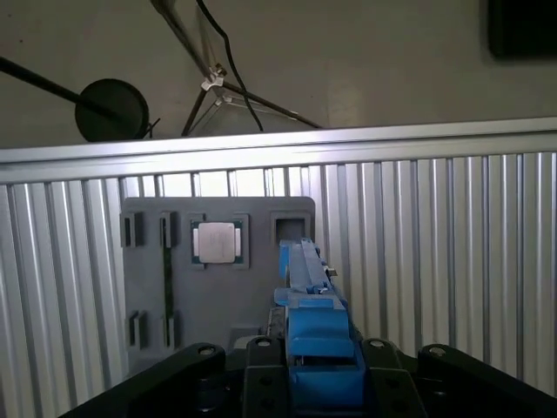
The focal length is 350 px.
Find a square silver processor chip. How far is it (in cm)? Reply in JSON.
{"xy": [215, 235], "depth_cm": 35.7}
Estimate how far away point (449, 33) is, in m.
1.185
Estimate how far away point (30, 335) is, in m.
0.373
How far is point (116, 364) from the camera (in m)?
0.377
